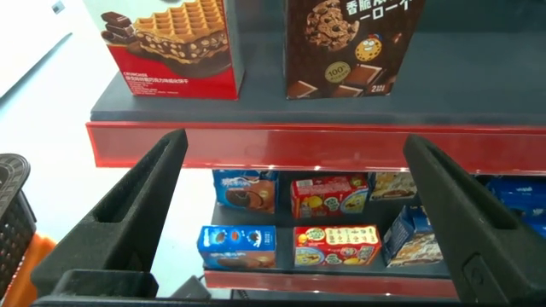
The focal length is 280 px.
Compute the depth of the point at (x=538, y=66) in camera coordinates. 26.2 centimetres
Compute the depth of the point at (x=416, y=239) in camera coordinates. 43.5 centimetres
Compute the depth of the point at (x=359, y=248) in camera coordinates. 47.7 centimetres
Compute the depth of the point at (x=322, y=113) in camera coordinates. 22.2 centimetres
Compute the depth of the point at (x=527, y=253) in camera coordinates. 7.0 centimetres
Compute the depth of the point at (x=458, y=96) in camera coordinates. 23.5 centimetres
